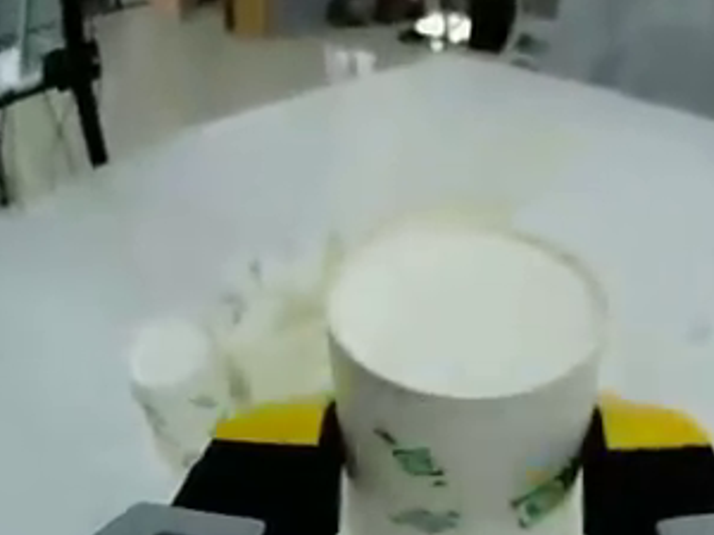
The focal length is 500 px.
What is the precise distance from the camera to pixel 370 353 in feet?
0.257

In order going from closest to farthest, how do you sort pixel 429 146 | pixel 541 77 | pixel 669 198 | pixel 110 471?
pixel 110 471 → pixel 669 198 → pixel 429 146 → pixel 541 77

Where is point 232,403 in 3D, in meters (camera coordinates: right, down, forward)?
(-0.069, 0.075, 0.263)

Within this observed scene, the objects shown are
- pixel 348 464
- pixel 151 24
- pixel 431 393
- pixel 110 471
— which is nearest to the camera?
pixel 431 393

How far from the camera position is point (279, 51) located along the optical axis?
4645mm

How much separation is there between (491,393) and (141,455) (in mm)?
293

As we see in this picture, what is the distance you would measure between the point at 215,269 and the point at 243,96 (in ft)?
11.410

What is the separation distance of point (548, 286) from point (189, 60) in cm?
519.9

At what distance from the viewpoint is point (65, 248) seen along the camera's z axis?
48.2cm

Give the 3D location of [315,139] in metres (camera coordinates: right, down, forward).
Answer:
(-0.060, -0.175, 0.681)

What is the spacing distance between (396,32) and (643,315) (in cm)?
547.6

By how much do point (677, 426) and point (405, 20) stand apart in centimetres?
602.9

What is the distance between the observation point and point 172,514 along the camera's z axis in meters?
0.072

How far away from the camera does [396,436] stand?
79 millimetres

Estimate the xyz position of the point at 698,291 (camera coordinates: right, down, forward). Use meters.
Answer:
(0.293, 0.032, 0.367)

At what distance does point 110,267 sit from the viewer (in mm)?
453

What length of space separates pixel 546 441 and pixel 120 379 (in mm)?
343

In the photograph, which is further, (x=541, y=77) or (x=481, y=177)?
(x=541, y=77)

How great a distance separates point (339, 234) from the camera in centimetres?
48.3

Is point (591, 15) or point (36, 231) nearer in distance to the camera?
point (36, 231)

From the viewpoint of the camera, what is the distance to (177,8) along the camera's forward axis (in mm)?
5619

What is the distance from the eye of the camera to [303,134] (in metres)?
0.695

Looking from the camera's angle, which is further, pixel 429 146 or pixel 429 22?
pixel 429 22
